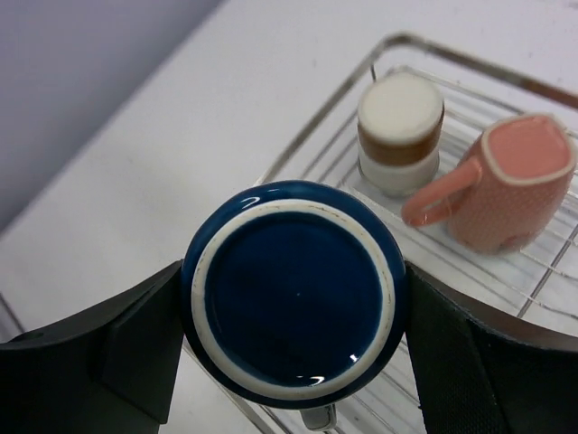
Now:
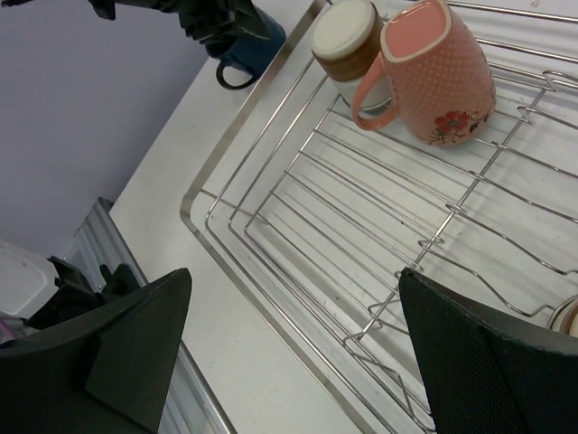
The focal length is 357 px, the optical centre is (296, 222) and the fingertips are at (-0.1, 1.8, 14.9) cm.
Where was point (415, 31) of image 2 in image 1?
[529, 152]
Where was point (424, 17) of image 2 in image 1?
[538, 140]
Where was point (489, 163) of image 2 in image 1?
[540, 284]
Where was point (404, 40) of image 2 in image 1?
[515, 159]
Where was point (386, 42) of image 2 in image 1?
[493, 154]
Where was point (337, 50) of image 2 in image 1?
[400, 136]
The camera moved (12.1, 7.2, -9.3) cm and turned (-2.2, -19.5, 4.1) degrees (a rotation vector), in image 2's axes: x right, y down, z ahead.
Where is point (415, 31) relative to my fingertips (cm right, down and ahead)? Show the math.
In image 1: (529, 152)
Lens distortion: small
Without the rotation = (529, 152) rotated by (2.2, 19.5, -4.1) degrees = (758, 80)
Disparity in x = 758 - 415 = 343 px
Pixels from centre = 758 - 296 = 462 px
Depth = (focal length * move right - pixels from centre * move ahead) / disparity = (357 * 12.1 - 462 * (-9.3)) / 343 = (4319.7 - (-4296.6)) / 343 = 8616.3 / 343 = 25.1 cm
Right of the camera: about 8.5 cm
Down from the camera: about -13.6 cm
From the fingertips = (right, down, depth) - fingertips = (8.5, -13.6, 25.1) - (-0.1, 1.8, 14.9) = (8.6, -15.4, 10.2) cm
Between the fingers? no
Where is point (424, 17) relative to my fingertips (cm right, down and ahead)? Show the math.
In image 1: (538, 140)
Lens distortion: small
Without the rotation = (538, 140) rotated by (2.2, 19.5, -4.1) degrees = (775, 60)
Disparity in x = 775 - 424 = 351 px
Pixels from centre = 775 - 296 = 479 px
Depth = (focal length * move right - pixels from centre * move ahead) / disparity = (357 * 12.1 - 479 * (-9.3)) / 351 = (4319.7 - (-4454.7)) / 351 = 8774.4 / 351 = 25.0 cm
Right of the camera: about 9.1 cm
Down from the camera: about -14.6 cm
From the fingertips = (right, down, depth) - fingertips = (9.1, -14.6, 25.0) - (-0.1, 1.8, 14.9) = (9.2, -16.4, 10.1) cm
Between the fingers? no
